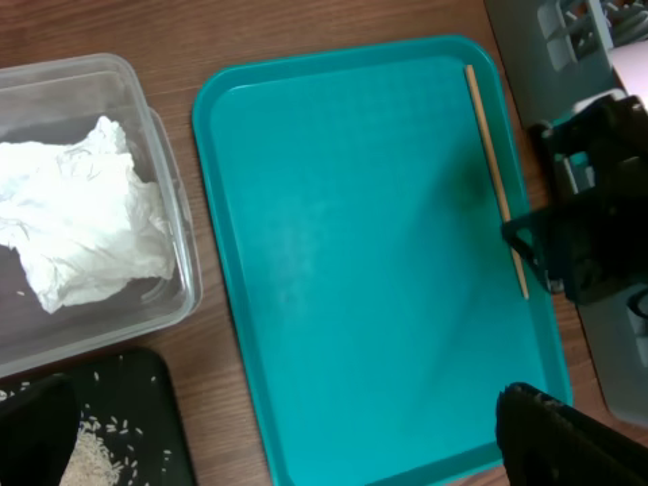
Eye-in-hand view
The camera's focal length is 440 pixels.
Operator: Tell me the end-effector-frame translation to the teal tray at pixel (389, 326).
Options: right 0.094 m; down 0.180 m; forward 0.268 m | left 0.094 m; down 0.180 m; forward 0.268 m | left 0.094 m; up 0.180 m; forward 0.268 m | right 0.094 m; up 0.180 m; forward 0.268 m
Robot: right 0.094 m; down 0.180 m; forward 0.268 m
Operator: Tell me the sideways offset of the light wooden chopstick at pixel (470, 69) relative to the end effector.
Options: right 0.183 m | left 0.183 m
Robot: right 0.183 m
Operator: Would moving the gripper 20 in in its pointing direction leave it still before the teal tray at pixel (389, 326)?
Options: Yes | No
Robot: No
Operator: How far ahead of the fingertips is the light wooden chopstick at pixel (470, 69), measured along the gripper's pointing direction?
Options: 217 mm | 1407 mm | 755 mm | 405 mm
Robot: 405 mm
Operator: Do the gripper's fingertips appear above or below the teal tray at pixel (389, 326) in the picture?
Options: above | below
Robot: below
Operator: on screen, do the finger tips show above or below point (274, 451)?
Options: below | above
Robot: above
